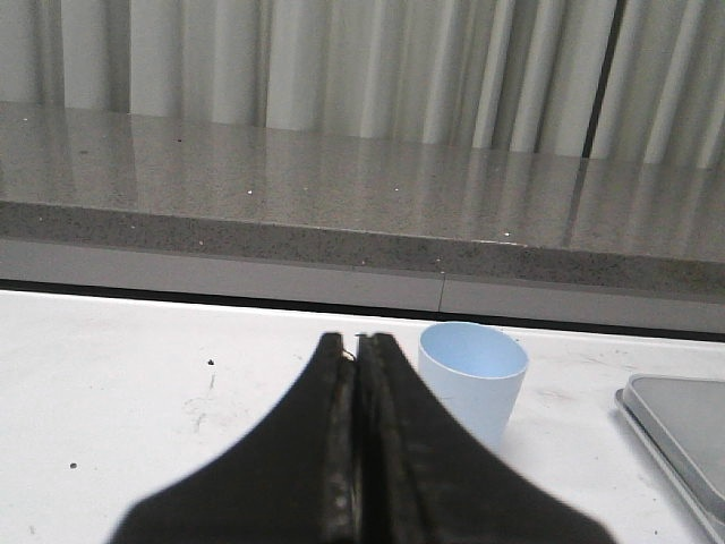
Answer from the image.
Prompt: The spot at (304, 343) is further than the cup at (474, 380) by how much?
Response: I'd say 0.174 metres.

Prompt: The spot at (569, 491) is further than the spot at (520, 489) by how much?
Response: I'd say 0.312 metres.

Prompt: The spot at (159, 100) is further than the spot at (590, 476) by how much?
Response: I'd say 0.732 metres.

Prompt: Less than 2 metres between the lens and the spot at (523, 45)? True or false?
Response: True

